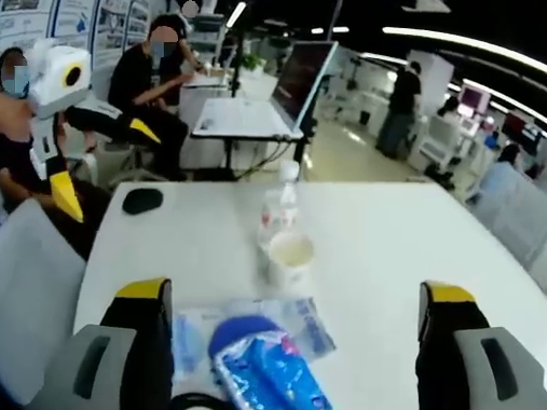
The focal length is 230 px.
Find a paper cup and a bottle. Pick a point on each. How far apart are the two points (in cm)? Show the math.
Paper cup: pixel (289, 254), depth ≈ 33.5 cm
Bottle: pixel (279, 206), depth ≈ 35.2 cm
Gap in the image plane ≈ 7.2 cm
Depth gap = 35.2 - 33.5 = 1.7 cm
Straight-line distance = √(gap in the image plane² + depth gap²) = √(7.2² + 1.7²) = 7.4 cm
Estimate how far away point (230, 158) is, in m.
1.728
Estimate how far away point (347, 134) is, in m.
4.030
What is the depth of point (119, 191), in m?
0.440
